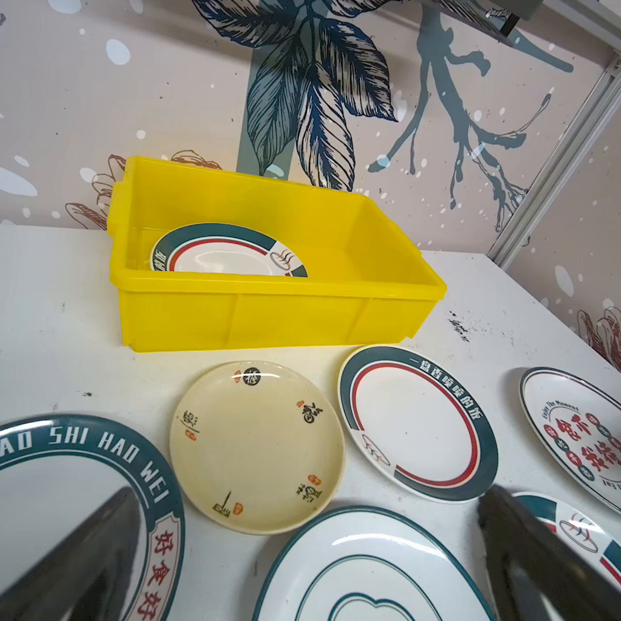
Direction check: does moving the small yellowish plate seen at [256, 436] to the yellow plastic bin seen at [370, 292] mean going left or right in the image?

right

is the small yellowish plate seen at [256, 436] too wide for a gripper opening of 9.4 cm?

yes

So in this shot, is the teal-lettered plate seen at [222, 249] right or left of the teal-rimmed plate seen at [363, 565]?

left

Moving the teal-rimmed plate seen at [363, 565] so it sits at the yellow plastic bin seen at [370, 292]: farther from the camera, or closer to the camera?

farther

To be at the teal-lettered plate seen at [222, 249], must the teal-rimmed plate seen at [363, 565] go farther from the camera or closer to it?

farther

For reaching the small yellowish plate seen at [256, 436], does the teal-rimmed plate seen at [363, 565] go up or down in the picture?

up

